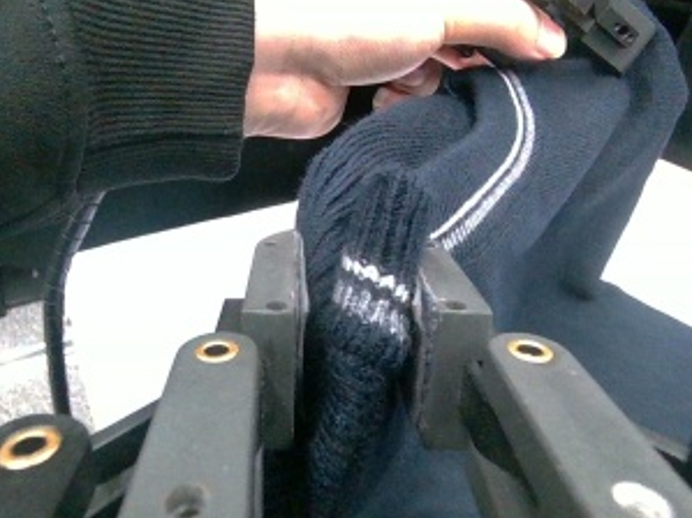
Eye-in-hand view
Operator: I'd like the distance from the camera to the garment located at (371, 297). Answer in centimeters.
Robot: 8.9
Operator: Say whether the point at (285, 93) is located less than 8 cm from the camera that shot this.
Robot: No.
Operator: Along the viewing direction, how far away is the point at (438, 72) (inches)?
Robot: 8.8
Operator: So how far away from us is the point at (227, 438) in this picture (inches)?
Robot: 2.1
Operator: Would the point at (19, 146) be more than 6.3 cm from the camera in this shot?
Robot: Yes.
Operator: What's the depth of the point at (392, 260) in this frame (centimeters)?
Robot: 9.2
